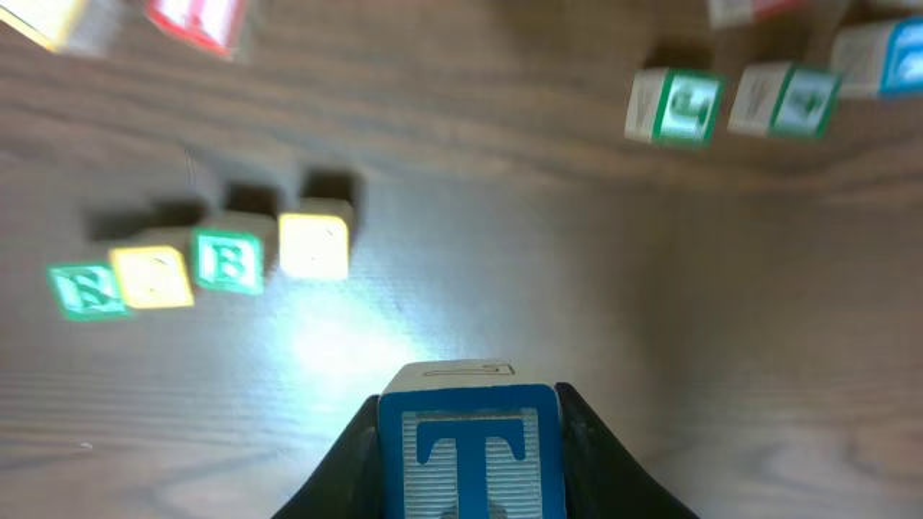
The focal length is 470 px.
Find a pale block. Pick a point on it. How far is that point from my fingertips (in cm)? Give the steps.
Where the fingertips would meet: pixel (455, 429), depth ≈ 9.5 cm
Pale block: pixel (315, 225), depth ≈ 22.0 cm
Ahead = object depth - fingertip depth = 22.0 - 9.5 = 12.5 cm
Right of the fingertips ≈ -6.6 cm
Down from the fingertips ≈ -5.0 cm
Total distance = √(ahead² + right² + down²) = √(12.5² + (-6.6)² + (-5.0)²) = 15.0 cm
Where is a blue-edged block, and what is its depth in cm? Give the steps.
Location: (469, 413)
Edge pixels: (381, 439), (560, 439)
Apparent span = 560 - 381 = 179 px
Real span ≈ 3.0 cm
Distance = focal length × real span / apparent span = 470 × 3.0 / 179 = 7.9 cm
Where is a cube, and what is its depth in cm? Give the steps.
Location: (674, 103)
Edge pixels: (630, 100), (717, 112)
Apparent span = √((717 - 630)² + (112 - 100)²) = 88 px
Real span ≈ 4.1 cm
Distance = focal length × real span / apparent span = 470 × 4.1 / 88 = 21.9 cm
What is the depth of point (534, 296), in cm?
27.9
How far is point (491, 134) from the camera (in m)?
0.24
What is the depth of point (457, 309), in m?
0.28
